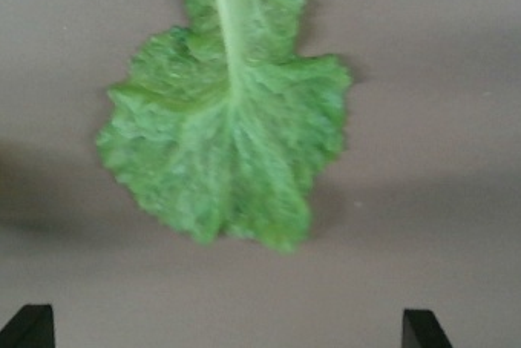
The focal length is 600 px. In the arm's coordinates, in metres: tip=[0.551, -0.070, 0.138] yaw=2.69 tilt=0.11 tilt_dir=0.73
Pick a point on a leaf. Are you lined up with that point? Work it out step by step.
Leaf: pixel (218, 137)
Going straight down, the gripper lands at: (258, 173)
Gap right in the picture ~ -0.017 m
Gap up in the picture ~ 0.019 m
Picture right, in the arm's axes = (cos(yaw), sin(yaw)) = (cos(2.69), sin(2.69)) = (-0.900, 0.436)
Picture up, in the arm's axes = (-sin(yaw), cos(yaw)) = (-0.436, -0.900)
Move = gap right * picture right + gap up * picture up = -0.017 * (-0.900, 0.436) + 0.019 * (-0.436, -0.900) = (0.007, -0.025) m
New position = tip + move = (0.551, -0.070) + (0.007, -0.025) = (0.558, -0.095) m
Length of the move = sqrt(0.007**2 + (-0.025)**2) = 0.026 m
Lined up (within 0.02 m)? 0.026 >= 0.02, so no
